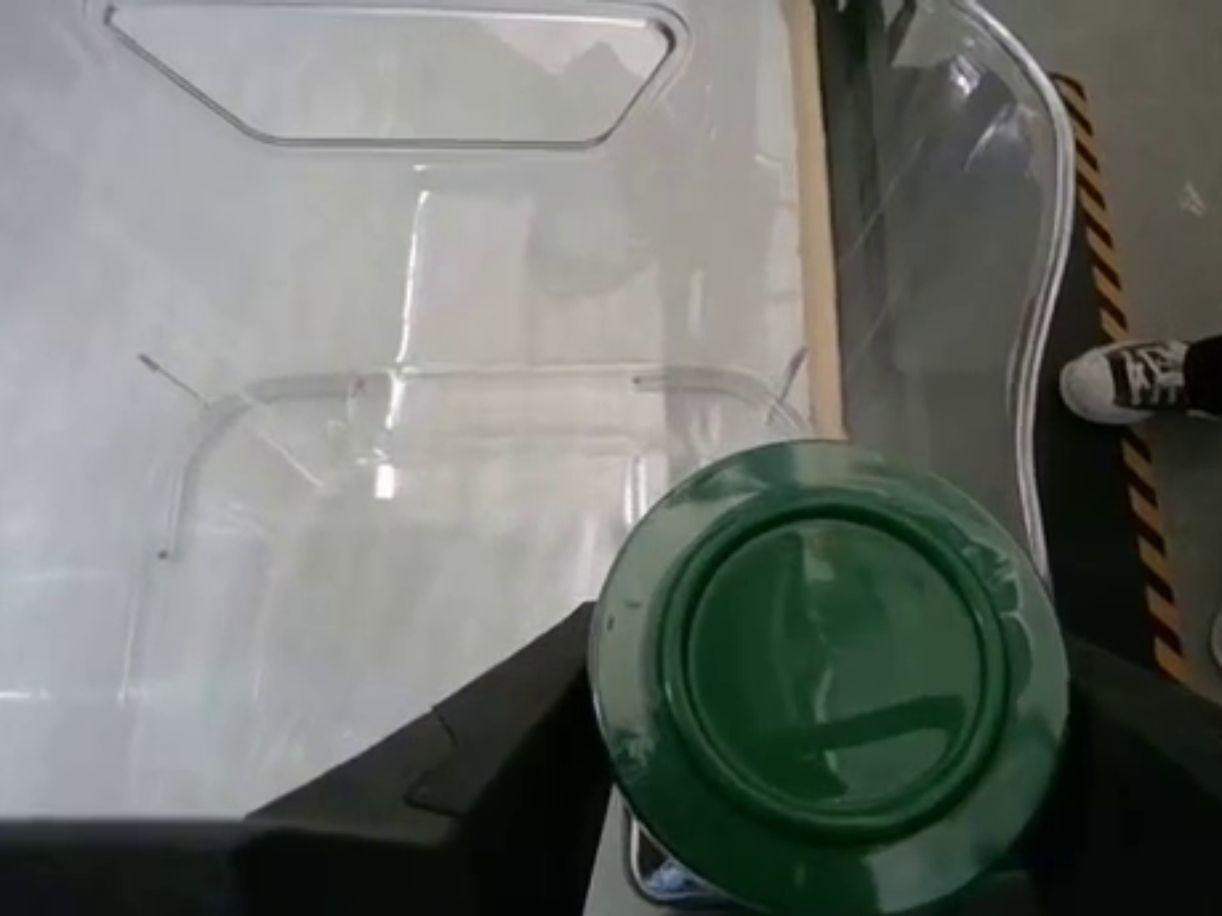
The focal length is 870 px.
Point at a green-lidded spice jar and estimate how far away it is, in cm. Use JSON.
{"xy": [837, 667], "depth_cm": 7.8}
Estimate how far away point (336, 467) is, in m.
0.20
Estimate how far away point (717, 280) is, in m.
0.22
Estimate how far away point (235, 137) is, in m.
0.21
